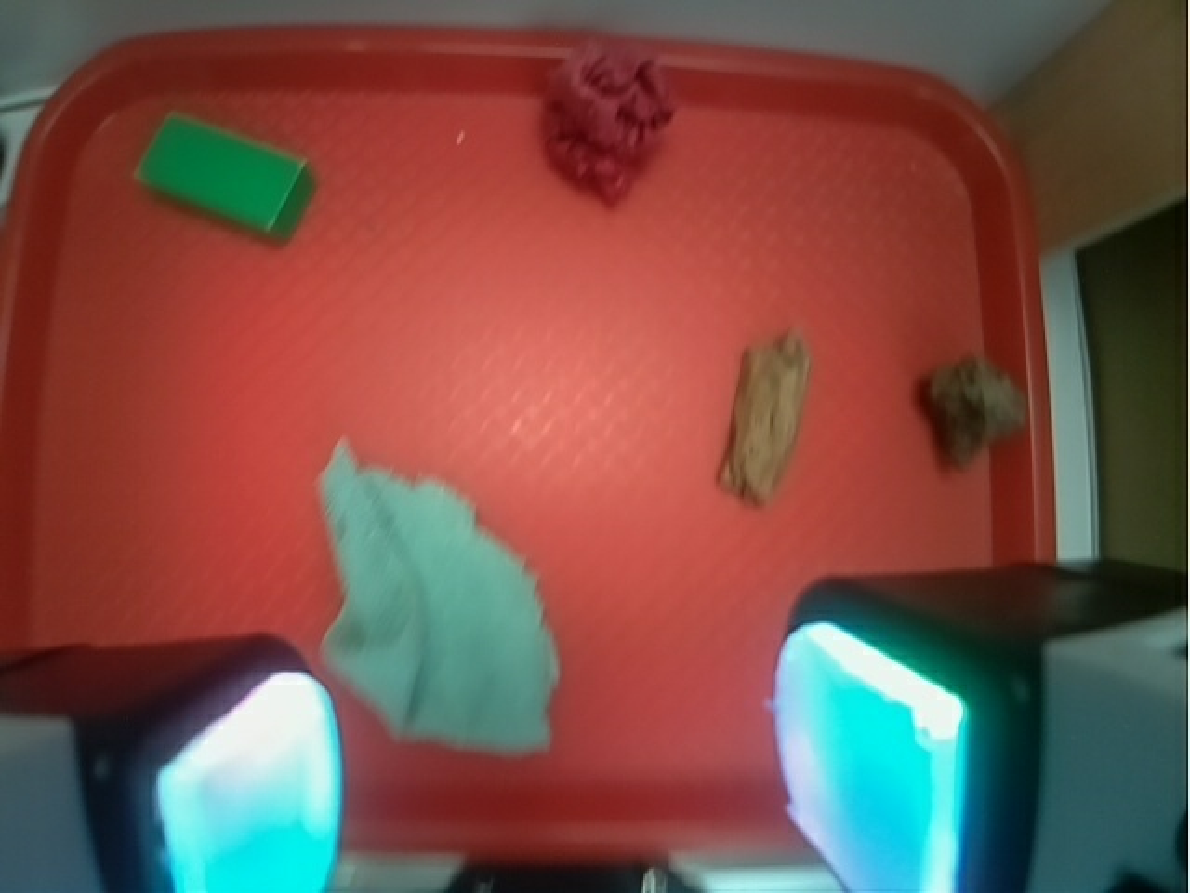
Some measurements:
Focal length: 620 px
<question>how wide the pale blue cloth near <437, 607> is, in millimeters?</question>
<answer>It measures about 66 millimeters.</answer>
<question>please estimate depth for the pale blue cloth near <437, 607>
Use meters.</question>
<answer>It's 0.210 meters away.</answer>
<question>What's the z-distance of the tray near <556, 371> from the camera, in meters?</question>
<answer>Somewhere near 0.233 meters.</answer>
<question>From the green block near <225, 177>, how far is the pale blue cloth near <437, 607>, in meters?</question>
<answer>My estimate is 0.177 meters.</answer>
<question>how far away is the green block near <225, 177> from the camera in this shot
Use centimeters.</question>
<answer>22.1 centimeters.</answer>
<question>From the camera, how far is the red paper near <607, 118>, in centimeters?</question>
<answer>20.6 centimeters or so.</answer>
